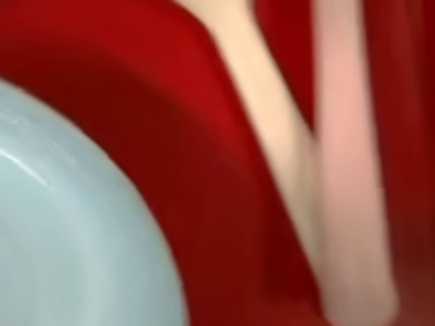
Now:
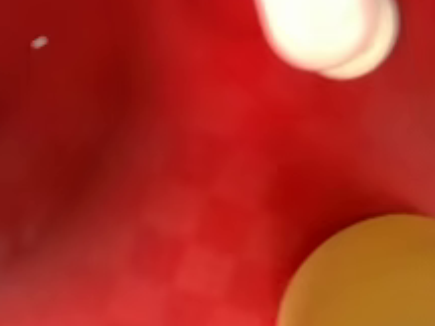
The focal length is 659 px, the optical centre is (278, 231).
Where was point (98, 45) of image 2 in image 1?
[204, 302]
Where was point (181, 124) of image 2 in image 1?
out of view
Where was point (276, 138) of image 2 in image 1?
out of view
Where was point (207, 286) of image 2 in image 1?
out of view
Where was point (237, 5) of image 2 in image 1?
[298, 284]
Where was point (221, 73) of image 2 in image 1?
out of view
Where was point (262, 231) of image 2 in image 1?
out of view
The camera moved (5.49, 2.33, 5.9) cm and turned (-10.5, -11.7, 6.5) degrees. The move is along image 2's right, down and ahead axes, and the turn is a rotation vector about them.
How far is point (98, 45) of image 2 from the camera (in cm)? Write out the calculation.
Match in image 1: (204, 302)
Lens distortion: small
Corrected for the turn = (204, 302) rotated by (10.5, 11.7, -6.5) degrees = (341, 181)
Parallax in x = 341 - 98 = 243 px
Pixels from centre = 341 - 278 = 63 px
Depth = (focal length * move right - pixels from centre * move ahead) / parallax = (659 * 5.49 - 63 * 5.9) / 243 = (3617.91 - 371.7) / 243 = 3246.21 / 243 = 13.4 cm
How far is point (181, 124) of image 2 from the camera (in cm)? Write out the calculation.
Match in image 1: out of view, so can't triangulate
Depth by eye: about 14.2 cm
